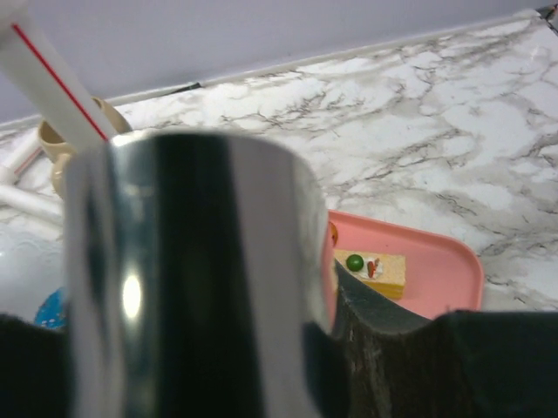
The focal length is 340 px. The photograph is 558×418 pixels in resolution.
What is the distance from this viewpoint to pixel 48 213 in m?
0.413

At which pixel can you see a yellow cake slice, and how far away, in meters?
(379, 266), 0.281 meters

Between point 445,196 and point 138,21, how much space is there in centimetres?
46.9

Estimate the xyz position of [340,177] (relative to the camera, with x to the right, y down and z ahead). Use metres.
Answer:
(0.067, -0.039, 0.389)

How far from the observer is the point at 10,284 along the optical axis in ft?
1.295

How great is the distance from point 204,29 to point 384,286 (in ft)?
1.443

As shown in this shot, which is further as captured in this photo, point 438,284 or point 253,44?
point 253,44

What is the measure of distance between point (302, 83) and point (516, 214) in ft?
1.060

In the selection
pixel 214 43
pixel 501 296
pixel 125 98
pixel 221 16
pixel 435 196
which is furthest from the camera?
pixel 125 98

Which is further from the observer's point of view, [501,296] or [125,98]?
[125,98]

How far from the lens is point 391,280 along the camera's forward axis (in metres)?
0.276

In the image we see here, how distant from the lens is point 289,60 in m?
0.533

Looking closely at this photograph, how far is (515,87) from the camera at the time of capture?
41.3 cm

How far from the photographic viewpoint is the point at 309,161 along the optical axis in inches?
16.18

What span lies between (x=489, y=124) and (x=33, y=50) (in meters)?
0.424

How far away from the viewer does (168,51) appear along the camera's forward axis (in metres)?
0.520

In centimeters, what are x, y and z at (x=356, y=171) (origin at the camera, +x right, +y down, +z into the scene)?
(8.4, -4.5, 38.8)

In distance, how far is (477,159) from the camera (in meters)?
0.366
